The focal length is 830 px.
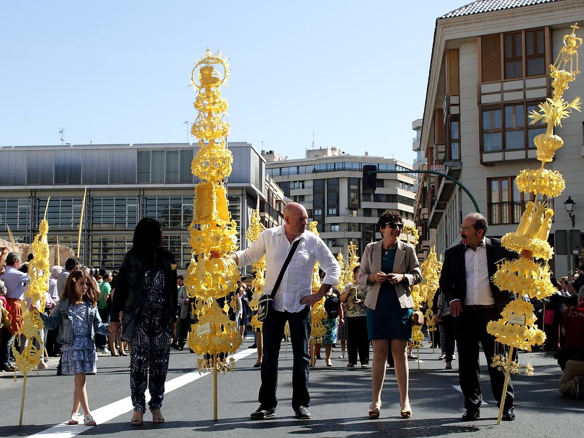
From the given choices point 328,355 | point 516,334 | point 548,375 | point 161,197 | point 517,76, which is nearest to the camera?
point 516,334

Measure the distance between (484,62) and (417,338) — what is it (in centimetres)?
2407

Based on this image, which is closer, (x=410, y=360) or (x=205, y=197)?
(x=205, y=197)

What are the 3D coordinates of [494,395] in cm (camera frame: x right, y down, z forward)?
(192, 168, 789)

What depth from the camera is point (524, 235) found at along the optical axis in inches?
298

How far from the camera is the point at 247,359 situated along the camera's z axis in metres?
16.5

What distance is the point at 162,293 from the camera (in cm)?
753

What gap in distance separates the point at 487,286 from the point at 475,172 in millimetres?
28986

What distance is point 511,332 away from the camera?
732 cm

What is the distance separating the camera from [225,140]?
8382 millimetres

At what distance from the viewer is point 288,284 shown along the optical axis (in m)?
7.73

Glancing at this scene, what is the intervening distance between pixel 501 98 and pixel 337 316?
22232 mm

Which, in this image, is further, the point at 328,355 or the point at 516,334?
the point at 328,355

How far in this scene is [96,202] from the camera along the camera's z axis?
67.8 meters

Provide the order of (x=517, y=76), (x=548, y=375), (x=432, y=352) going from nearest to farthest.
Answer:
1. (x=548, y=375)
2. (x=432, y=352)
3. (x=517, y=76)

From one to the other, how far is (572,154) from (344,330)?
19.6m

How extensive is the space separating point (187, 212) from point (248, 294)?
3839 cm

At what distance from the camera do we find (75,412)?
754cm

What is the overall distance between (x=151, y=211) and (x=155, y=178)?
276 centimetres

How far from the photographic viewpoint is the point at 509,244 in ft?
24.7

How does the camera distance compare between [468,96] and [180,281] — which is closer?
[180,281]

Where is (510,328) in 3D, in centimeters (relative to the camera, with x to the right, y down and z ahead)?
(193, 97, 734)

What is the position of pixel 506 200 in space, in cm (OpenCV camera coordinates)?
(914, -80, 3529)
